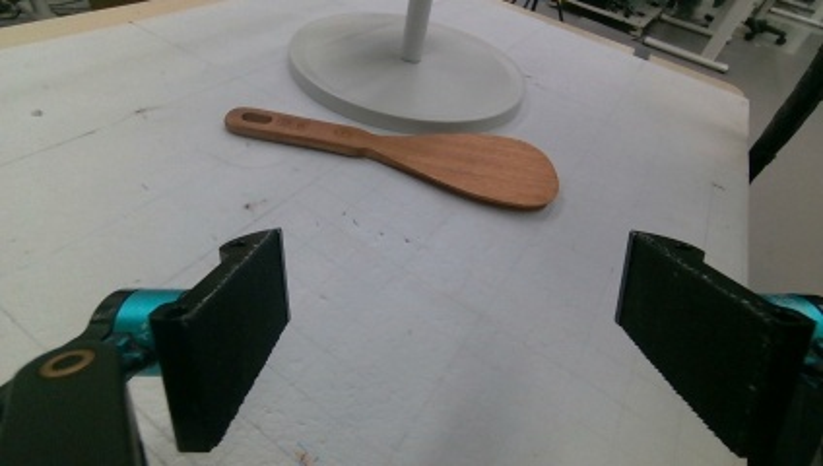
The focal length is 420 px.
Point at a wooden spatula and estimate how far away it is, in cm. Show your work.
Pixel: (490, 167)
Edge pixels: (228, 116), (557, 182)
Size in pixels = sqrt((557 - 228)**2 + (182 - 116)**2) = 336 px
Physical size ~ 22.1 cm
Distance = focal length * physical size / size in pixels = 420 * 22.1 / 336 = 27.6 cm
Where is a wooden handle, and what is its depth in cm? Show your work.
Pixel: (255, 123)
Edge pixels: (225, 117), (370, 145)
Size in pixels = sqrt((370 - 225)**2 + (145 - 117)**2) = 148 px
Physical size ~ 9.6 cm
Distance = focal length * physical size / size in pixels = 420 * 9.6 / 148 = 27.2 cm
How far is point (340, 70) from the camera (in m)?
0.33
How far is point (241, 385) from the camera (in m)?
0.08
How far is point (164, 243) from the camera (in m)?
0.20
